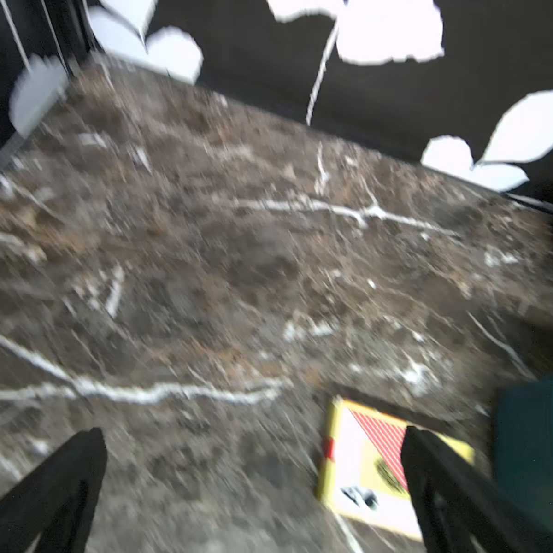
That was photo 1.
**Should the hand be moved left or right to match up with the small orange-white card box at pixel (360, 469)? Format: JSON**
{"value": "right"}

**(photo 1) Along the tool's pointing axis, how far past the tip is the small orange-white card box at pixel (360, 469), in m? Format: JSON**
{"value_m": 0.070}

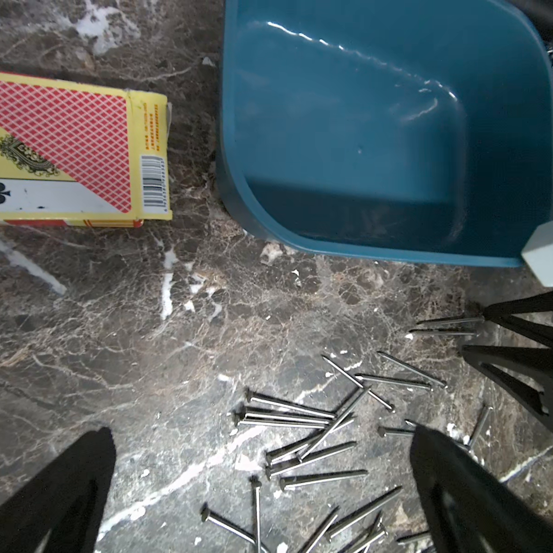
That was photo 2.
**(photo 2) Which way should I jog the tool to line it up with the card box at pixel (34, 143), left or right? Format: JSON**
{"value": "left"}

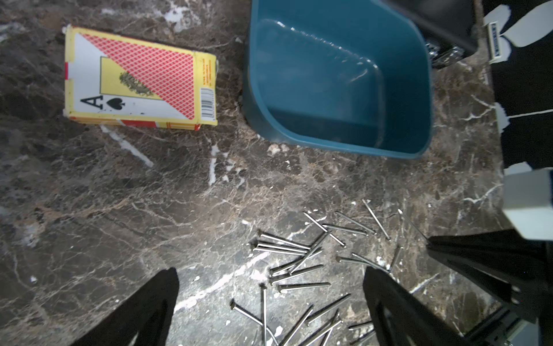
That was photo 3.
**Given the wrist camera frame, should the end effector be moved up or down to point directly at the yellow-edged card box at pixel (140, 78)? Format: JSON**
{"value": "up"}

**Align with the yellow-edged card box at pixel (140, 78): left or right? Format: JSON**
{"value": "left"}

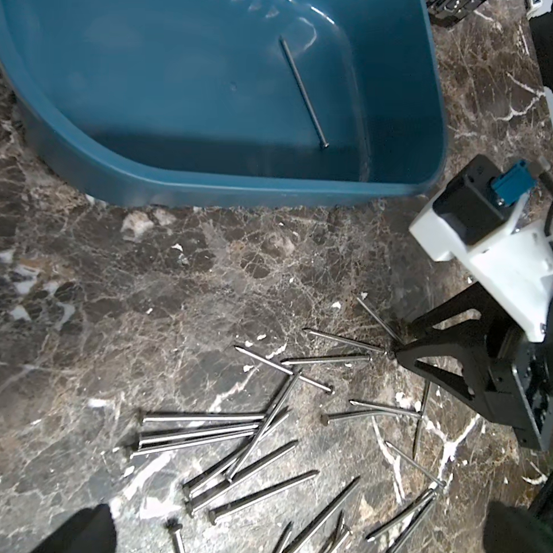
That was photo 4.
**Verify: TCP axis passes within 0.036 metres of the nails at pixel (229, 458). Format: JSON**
{"value": false}

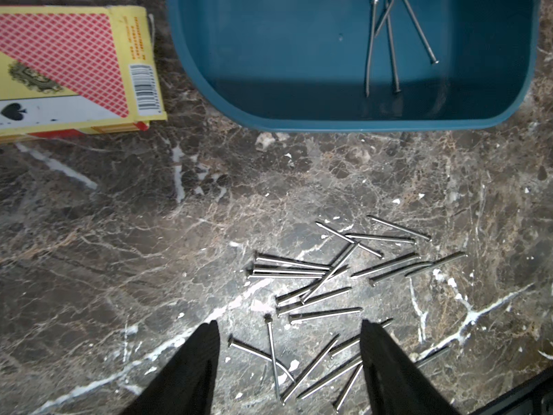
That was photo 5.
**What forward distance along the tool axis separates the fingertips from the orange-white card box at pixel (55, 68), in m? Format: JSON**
{"value_m": 0.092}

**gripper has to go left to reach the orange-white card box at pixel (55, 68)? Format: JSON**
{"value": true}

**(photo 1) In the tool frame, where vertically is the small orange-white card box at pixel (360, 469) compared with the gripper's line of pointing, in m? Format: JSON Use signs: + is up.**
{"up_m": -0.123}

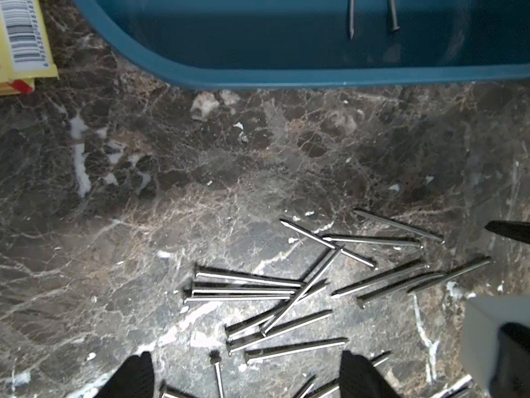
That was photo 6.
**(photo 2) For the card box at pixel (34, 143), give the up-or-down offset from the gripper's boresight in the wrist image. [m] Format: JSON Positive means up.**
{"up_m": 0.071}

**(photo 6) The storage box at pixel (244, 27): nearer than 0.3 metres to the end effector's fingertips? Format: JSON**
{"value": true}

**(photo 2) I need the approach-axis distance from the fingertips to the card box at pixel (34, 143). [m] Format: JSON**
{"value_m": 0.096}

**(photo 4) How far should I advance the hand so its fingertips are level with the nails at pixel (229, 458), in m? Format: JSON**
{"value_m": 0.090}

